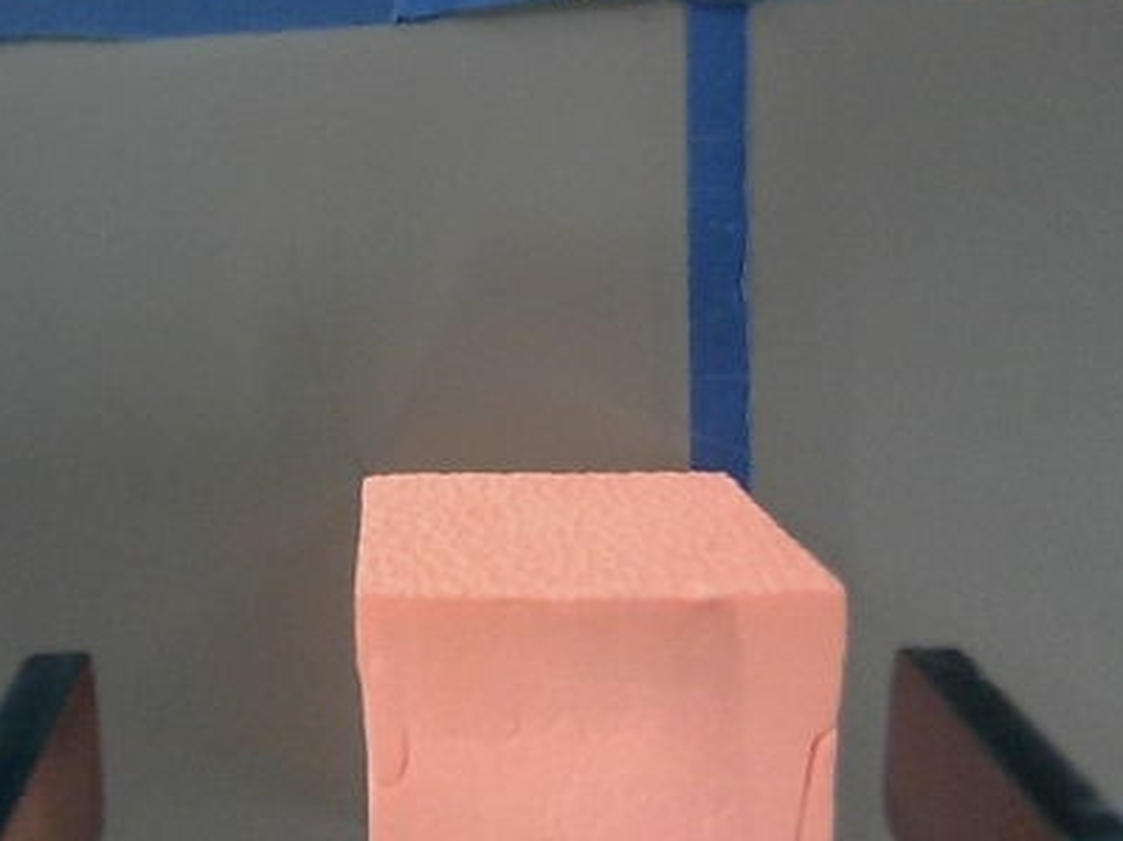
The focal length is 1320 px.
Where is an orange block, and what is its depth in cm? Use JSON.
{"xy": [600, 656], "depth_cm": 15.8}
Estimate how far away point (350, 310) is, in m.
0.211
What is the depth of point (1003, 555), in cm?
21.8
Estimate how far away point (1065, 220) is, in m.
0.210
